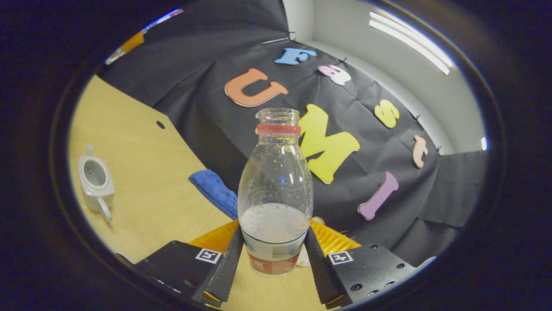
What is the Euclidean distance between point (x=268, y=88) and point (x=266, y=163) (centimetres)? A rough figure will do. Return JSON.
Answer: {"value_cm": 77}
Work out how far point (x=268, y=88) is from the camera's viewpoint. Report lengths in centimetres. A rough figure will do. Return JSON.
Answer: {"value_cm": 72}
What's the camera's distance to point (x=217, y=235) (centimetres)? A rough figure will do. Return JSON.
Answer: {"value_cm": 10}
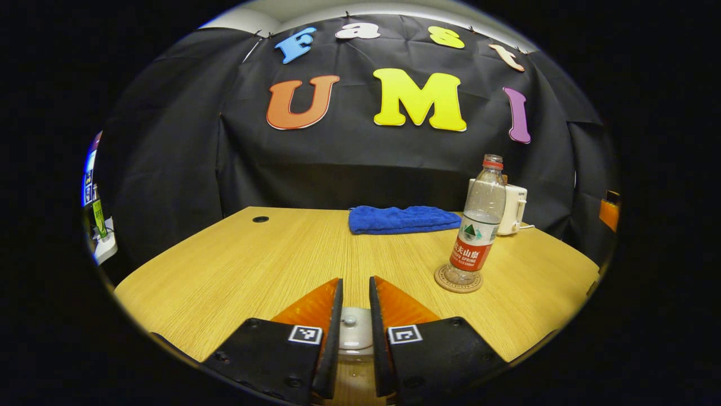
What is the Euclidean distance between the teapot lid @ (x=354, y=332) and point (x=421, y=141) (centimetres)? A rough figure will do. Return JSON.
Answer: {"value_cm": 62}
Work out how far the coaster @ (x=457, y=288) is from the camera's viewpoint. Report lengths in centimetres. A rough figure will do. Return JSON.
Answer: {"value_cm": 21}
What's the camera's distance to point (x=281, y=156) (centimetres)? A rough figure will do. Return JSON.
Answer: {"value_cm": 61}
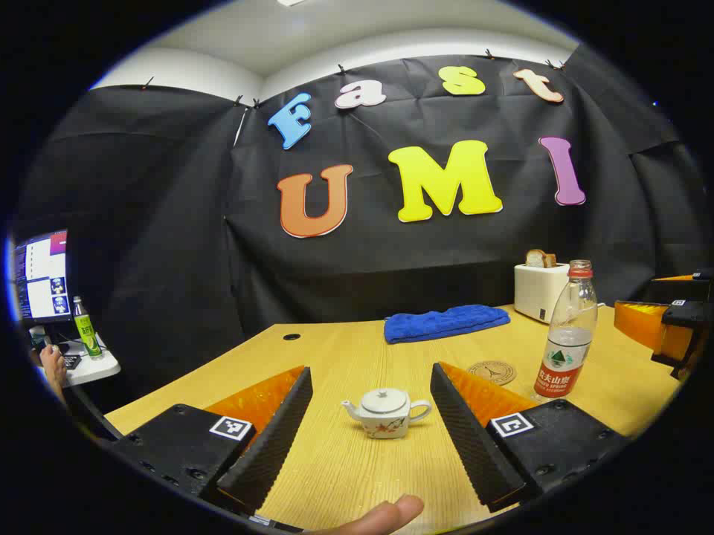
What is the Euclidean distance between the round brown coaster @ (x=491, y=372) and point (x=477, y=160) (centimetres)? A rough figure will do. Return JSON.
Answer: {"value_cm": 71}
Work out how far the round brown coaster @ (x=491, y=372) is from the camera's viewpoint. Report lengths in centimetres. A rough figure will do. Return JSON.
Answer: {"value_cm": 31}
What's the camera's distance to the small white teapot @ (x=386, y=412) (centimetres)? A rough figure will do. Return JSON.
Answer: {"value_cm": 19}
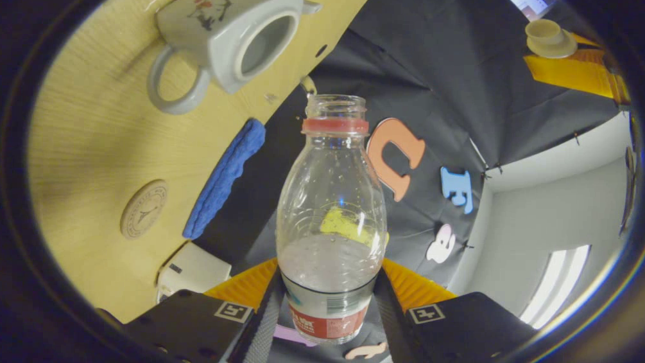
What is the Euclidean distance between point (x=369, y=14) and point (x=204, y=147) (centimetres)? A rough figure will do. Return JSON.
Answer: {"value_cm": 83}
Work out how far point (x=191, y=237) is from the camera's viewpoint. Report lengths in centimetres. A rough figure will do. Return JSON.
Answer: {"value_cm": 54}
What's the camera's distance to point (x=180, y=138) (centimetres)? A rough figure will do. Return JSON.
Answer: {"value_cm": 27}
